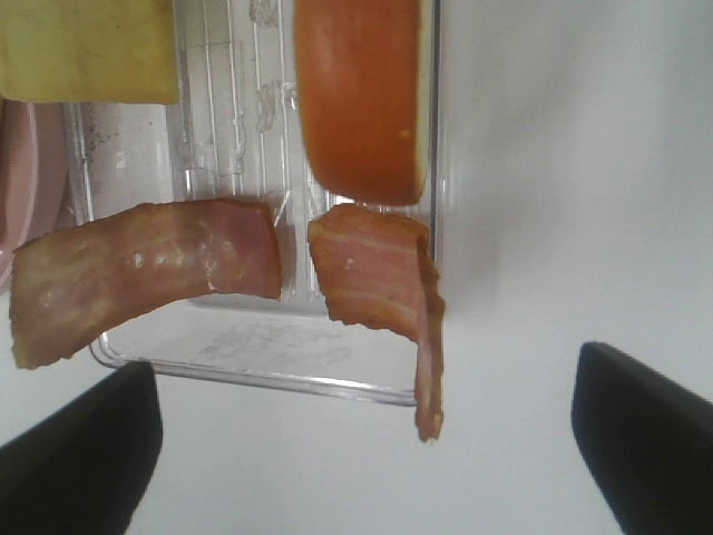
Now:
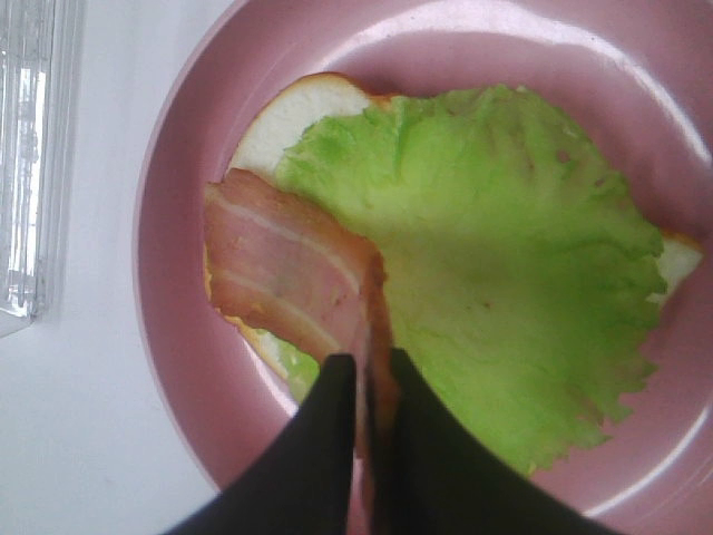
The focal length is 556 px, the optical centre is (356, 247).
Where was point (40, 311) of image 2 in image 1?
out of view
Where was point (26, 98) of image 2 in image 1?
out of view
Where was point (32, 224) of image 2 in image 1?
out of view
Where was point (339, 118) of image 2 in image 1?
out of view
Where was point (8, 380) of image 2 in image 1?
out of view
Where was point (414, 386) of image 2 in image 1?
on the gripper
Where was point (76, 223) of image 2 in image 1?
out of view
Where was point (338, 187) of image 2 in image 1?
out of view
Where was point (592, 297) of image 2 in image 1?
out of view
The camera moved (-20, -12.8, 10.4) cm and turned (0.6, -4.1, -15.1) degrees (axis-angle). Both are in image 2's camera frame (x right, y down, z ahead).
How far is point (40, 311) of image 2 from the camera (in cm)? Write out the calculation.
Match in image 1: out of view, so can't triangulate
Estimated depth ≈ 27.5 cm
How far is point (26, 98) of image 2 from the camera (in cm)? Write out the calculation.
Match in image 1: out of view, so can't triangulate
Estimated depth ≈ 25.8 cm
